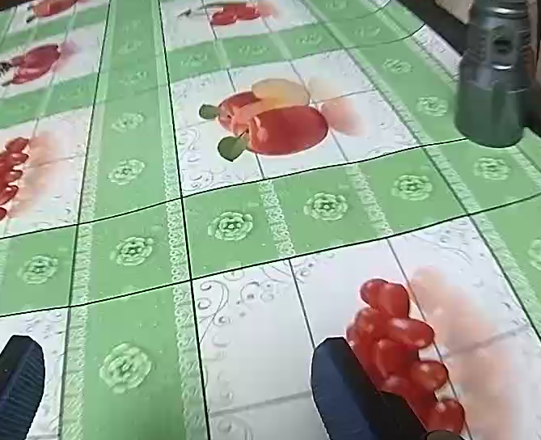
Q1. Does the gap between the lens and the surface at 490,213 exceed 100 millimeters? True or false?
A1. True

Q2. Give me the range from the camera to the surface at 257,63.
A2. Approx. 375 millimeters

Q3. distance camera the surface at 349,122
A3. Approx. 307 millimeters

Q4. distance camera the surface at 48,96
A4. Approx. 384 millimeters

